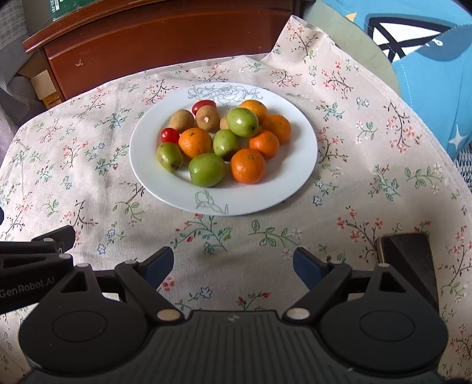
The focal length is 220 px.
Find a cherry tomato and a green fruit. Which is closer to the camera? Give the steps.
Cherry tomato: at (169, 135), depth ≈ 20.7 cm
Green fruit: at (207, 168), depth ≈ 18.1 cm
Compare the depths: 18.1 < 20.7
Closer to the camera: green fruit
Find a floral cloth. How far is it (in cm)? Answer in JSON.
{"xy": [382, 176], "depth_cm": 20.6}
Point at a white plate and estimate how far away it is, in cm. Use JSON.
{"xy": [289, 169], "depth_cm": 20.5}
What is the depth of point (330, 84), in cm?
25.6
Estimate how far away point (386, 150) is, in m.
0.19
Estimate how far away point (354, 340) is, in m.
0.04
